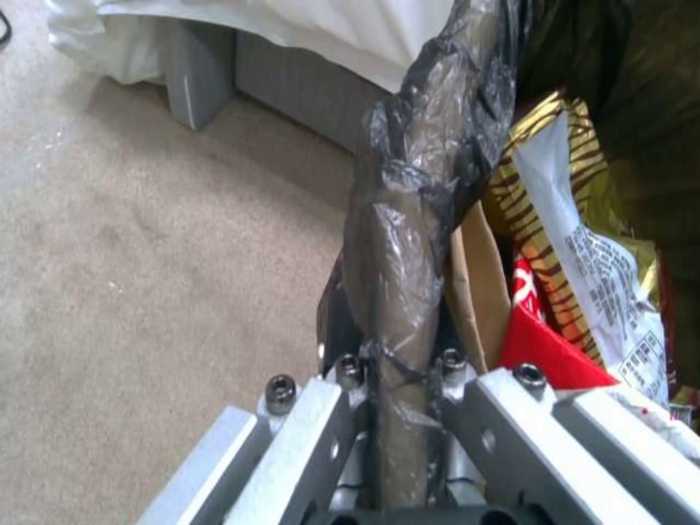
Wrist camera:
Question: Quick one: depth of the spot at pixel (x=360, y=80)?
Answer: 61.0 centimetres

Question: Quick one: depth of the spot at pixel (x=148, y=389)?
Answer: 39.0 centimetres

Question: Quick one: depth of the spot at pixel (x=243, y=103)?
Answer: 67.2 centimetres

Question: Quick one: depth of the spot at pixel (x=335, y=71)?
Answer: 60.8 centimetres

